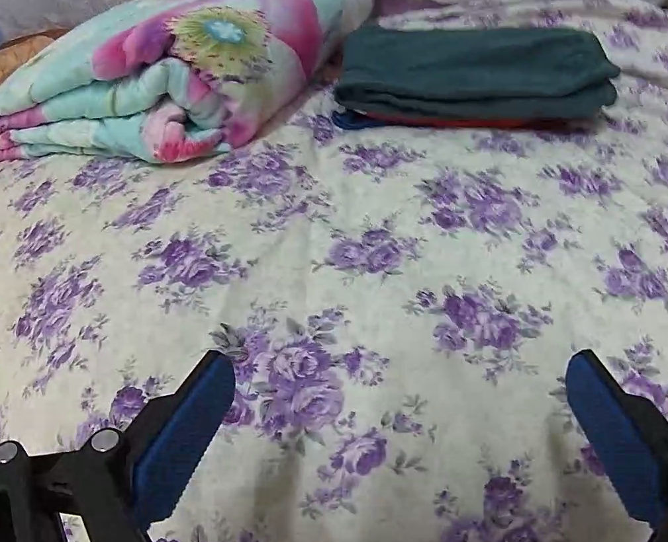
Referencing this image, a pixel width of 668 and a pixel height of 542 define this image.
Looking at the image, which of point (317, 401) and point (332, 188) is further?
point (332, 188)

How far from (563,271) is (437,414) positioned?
113 mm

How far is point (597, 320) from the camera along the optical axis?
17.5cm

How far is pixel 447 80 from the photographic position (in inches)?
12.95

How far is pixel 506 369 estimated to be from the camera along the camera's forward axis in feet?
0.547

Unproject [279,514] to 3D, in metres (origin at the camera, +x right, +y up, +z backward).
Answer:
(-0.024, -0.092, -0.134)

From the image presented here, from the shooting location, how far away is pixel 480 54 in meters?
0.340

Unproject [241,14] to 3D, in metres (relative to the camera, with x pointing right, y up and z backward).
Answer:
(-0.087, 0.212, -0.288)

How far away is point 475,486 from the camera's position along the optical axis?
133 mm

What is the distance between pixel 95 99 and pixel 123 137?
0.058 m

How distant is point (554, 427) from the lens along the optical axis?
143 millimetres

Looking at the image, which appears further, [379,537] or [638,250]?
[638,250]

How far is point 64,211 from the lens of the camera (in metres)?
0.280

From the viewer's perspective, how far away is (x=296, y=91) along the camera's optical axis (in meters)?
0.360

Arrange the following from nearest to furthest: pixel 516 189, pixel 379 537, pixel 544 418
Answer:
pixel 379 537 → pixel 544 418 → pixel 516 189

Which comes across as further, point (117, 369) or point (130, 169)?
point (130, 169)

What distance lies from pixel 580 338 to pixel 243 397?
160mm

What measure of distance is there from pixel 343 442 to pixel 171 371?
3.27 inches

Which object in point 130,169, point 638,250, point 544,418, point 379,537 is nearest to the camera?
point 379,537

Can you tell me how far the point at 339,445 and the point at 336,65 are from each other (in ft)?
1.402

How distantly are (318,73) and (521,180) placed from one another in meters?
0.271

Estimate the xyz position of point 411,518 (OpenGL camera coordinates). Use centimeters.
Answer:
(2.5, -9.2, -12.8)

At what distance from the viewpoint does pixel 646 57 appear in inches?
13.78
